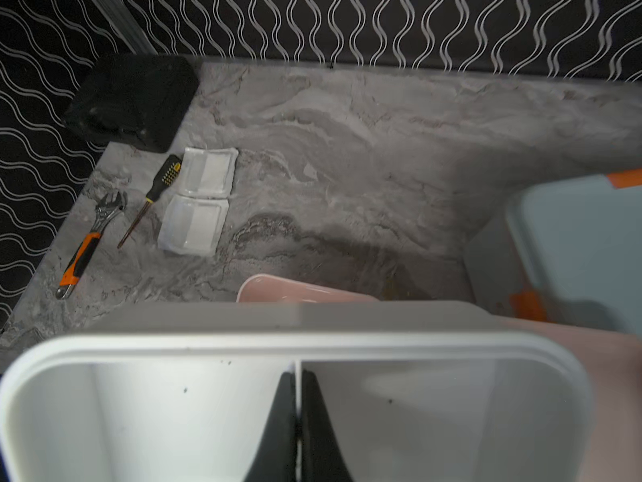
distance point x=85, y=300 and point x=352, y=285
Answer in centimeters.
46.2 centimeters
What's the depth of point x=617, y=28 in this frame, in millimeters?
429 millimeters
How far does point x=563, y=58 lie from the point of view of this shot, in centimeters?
47.7 centimeters
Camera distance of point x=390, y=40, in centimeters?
50.5 centimeters
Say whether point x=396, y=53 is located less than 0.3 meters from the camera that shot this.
no
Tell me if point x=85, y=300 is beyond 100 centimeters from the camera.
no
